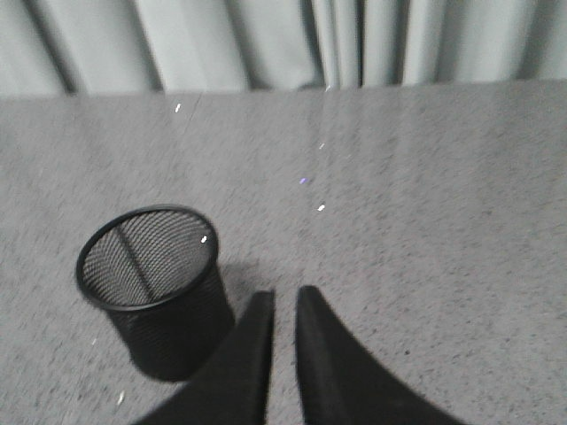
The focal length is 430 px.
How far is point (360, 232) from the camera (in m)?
0.410
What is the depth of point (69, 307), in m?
0.365
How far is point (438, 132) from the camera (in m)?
0.526
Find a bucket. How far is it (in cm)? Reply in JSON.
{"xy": [152, 282], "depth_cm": 34.8}
